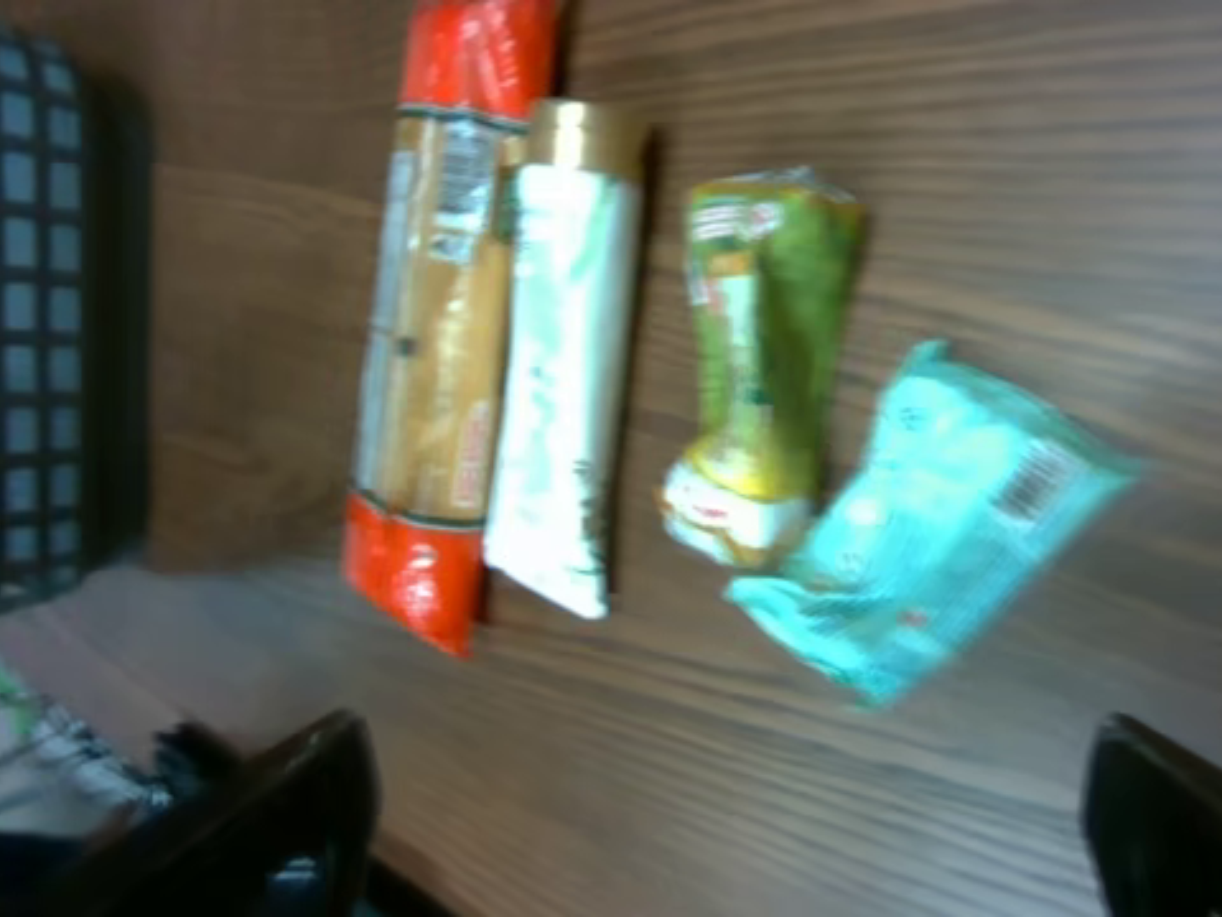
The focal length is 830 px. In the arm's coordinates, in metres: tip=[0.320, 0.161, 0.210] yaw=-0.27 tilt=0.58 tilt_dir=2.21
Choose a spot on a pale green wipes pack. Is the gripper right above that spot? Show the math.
Pale green wipes pack: at (983, 482)
Where the gripper would land: (1005, 520)
Error right in the image ≈ -0.007 m
Error up in the image ≈ 0.011 m
Image right, in the arm's axes = (cos(yaw), sin(yaw)) = (cos(-0.27), sin(-0.27)) = (0.964, -0.267)
Image up, in the arm's axes = (-sin(yaw), cos(yaw)) = (0.267, 0.964)
Move = error right × image right + error up × image up = -0.007 × (0.964, -0.267) + 0.011 × (0.267, 0.964) = (-0.004, 0.012) m
Goal = tip + move = (0.320, 0.161) + (-0.004, 0.012) = (0.316, 0.173) m
Length of the move = √((-0.004)² + 0.012²) = 0.013 m
Lined up (within 0.02 m)? 0.013 < 0.02, so yes
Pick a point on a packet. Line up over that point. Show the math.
Packet: at (775, 225)
Where the gripper would land: (1005, 520)
Error right in the image ≈ -0.073 m
Error up in the image ≈ 0.096 m
Image right, in the arm's axes = (cos(yaw), sin(yaw)) = (cos(-0.27), sin(-0.27)) = (0.964, -0.267)
Image up, in the arm's axes = (-sin(yaw), cos(yaw)) = (0.267, 0.964)
Move = error right × image right + error up × image up = -0.073 × (0.964, -0.267) + 0.096 × (0.267, 0.964) = (-0.045, 0.112) m
Goal = tip + move = (0.320, 0.161) + (-0.045, 0.112) = (0.275, 0.273) m
Length of the move = √((-0.045)² + 0.112²) = 0.121 m
Lined up already (within 0.02 m)? 0.121 ≥ 0.02, so no
